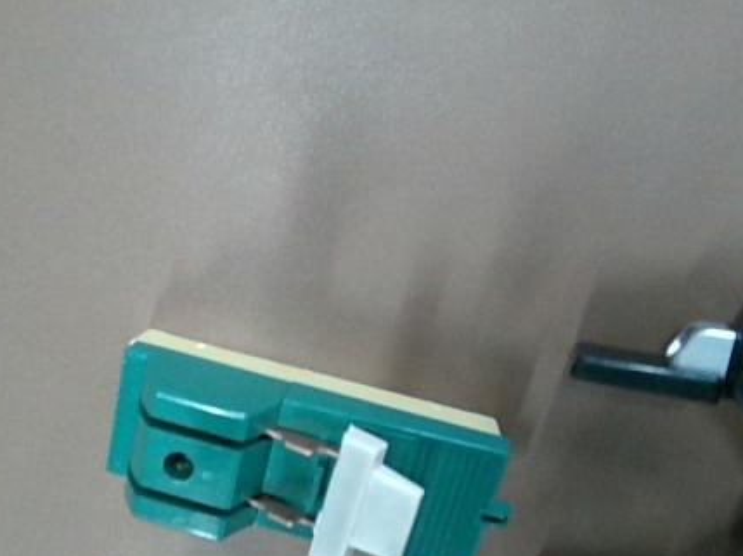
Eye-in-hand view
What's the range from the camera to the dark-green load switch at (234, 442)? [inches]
Roughly 7.1 in.
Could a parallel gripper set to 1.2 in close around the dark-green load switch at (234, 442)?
No.
